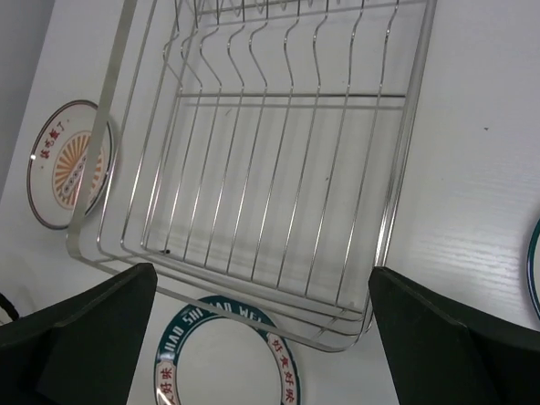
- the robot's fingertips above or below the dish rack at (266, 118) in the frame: below
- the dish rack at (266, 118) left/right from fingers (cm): right by 0.6
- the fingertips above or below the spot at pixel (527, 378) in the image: above
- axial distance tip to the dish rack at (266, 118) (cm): 27.1
